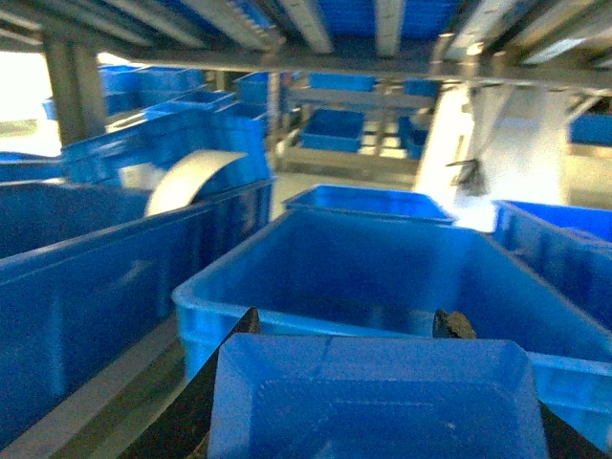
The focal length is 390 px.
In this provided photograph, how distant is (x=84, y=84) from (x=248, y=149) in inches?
16.46

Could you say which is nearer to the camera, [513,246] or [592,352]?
[592,352]

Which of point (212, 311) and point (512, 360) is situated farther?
point (212, 311)

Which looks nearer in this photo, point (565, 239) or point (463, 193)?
point (565, 239)

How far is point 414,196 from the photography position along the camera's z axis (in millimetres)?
1069

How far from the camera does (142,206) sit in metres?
0.680

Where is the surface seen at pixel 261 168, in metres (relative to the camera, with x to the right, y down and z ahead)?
(-0.135, -0.182, 0.998)

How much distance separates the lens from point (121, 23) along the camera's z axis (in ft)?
2.698

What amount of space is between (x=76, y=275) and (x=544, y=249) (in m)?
0.739

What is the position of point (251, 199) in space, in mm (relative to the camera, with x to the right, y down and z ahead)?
(-150, -97, 935)

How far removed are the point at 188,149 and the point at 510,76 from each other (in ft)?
2.355

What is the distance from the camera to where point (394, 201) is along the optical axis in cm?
107.1

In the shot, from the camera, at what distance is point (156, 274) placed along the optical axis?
53.4 cm

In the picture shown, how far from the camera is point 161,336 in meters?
0.494

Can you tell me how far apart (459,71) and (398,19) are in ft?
0.988

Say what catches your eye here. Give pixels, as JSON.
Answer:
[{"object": "blue crate", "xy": [383, 277]}]

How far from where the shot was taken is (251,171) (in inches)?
36.64

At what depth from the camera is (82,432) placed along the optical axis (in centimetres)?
34.0
